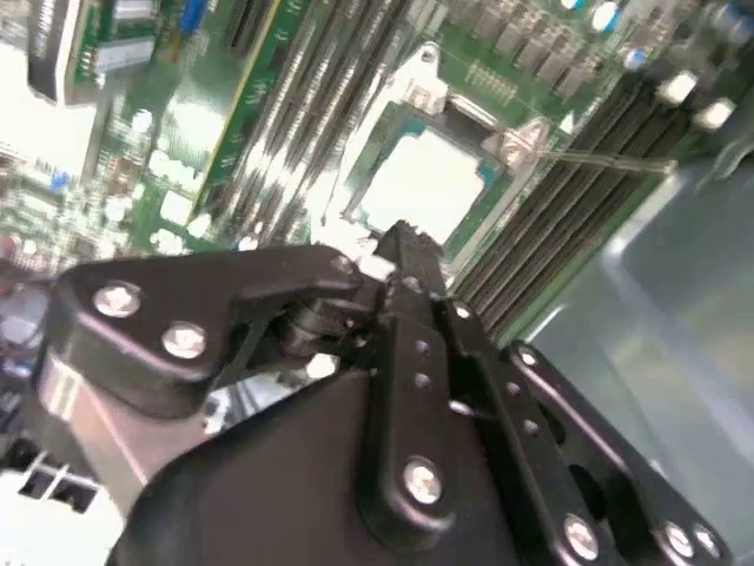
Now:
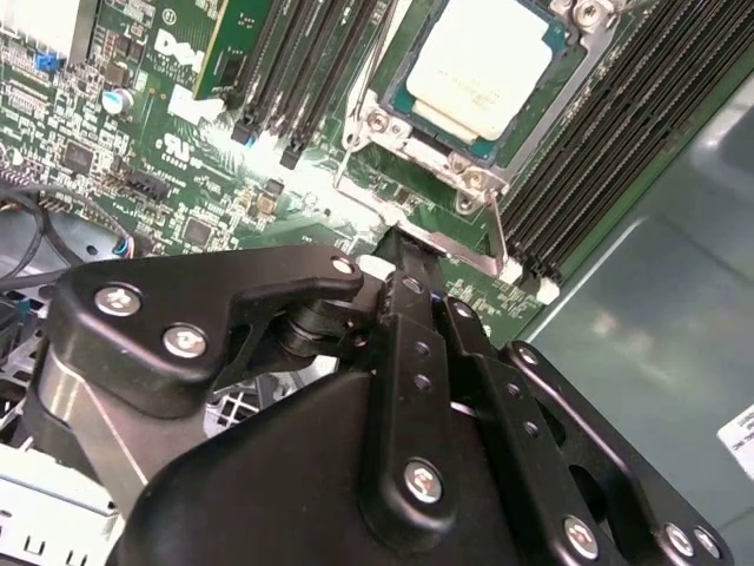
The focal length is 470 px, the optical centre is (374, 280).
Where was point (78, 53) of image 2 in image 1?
[87, 172]
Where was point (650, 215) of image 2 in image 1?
[569, 303]
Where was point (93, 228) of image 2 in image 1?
hidden
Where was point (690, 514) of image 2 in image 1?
on the gripper
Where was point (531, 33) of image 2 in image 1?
[464, 169]
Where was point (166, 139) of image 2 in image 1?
[160, 235]
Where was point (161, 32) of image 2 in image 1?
[157, 152]
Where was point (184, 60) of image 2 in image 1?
[176, 175]
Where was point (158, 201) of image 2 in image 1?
hidden
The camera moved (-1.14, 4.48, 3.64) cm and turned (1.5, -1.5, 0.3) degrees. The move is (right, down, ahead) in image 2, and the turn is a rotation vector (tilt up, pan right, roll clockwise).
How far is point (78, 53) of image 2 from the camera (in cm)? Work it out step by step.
In image 1: (87, 172)
Lens distortion: small
With the camera's turn undone = (87, 172) rotated by (-1.5, 1.5, -0.3) degrees = (105, 188)
Disparity in y = 188 - 53 = 135 px
Pixels from centre = 188 - 280 = -92 px
Depth = (focal length * move down - pixels from centre * move ahead) / disparity = (470 * 4.48 - (-92) * 3.64) / 135 = (2105.6 - (-334.88)) / 135 = 2440.48 / 135 = 18.1 cm
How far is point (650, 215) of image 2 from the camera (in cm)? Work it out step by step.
In image 1: (569, 303)
Lens distortion: small
With the camera's turn undone = (569, 303) rotated by (-1.5, 1.5, -0.3) degrees = (584, 315)
Disparity in y = 315 - 215 = 100 px
Pixels from centre = 315 - 280 = 35 px
Depth = (focal length * move down - pixels from centre * move ahead) / disparity = (470 * 4.48 - 35 * 3.64) / 100 = (2105.6 - 127.4) / 100 = 1978.2 / 100 = 19.8 cm
